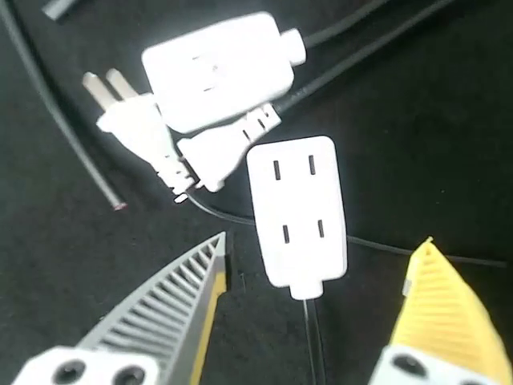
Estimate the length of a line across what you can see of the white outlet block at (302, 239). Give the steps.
Actual size ≈ 5.5 cm
Opposite edges: (289, 140), (310, 299)
Size in the image = √((310 - 289)² + (299 - 140)²) = 160 px
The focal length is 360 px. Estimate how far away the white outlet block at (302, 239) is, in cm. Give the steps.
Distance from the camera = focal length × actual size / size in the image = 360 × 5.5 / 160 = 12.4 cm
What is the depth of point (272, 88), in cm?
13.0
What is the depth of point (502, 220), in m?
0.143
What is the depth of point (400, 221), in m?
0.147
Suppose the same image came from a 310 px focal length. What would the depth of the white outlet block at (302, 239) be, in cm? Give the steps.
Distance from the camera = focal length × actual size / size in the image = 310 × 5.5 / 160 = 10.7 cm
